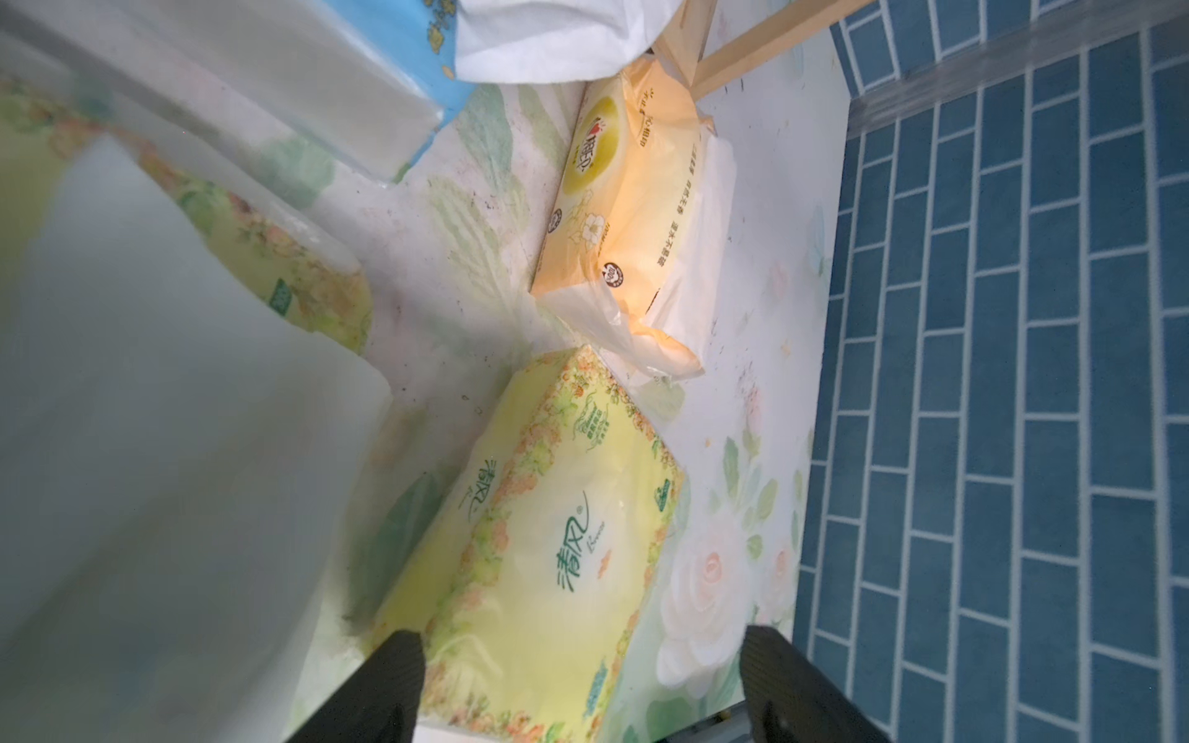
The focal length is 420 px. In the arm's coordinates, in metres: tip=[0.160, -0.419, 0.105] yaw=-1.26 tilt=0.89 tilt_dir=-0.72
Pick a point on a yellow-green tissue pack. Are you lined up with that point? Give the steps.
Yellow-green tissue pack: at (522, 586)
Going straight down, the gripper lands at: (470, 568)
Offset right in the image ≈ 0.017 m
Offset up in the image ≈ -0.010 m
Image right, in the arm's axes = (cos(yaw), sin(yaw)) = (cos(-1.26), sin(-1.26)) = (0.306, -0.952)
Image up, in the arm's axes = (-sin(yaw), cos(yaw)) = (0.952, 0.306)
Move = offset right · image right + offset up · image up = 0.017 · (0.306, -0.952) + (-0.010) · (0.952, 0.306) = (-0.004, -0.019) m
Goal = tip + move = (0.160, -0.419) + (-0.004, -0.019) = (0.156, -0.438) m
Distance to move = √((-0.004)² + (-0.019)²) = 0.019 m
Lined up (within 0.02 m)? 0.019 < 0.02, so yes
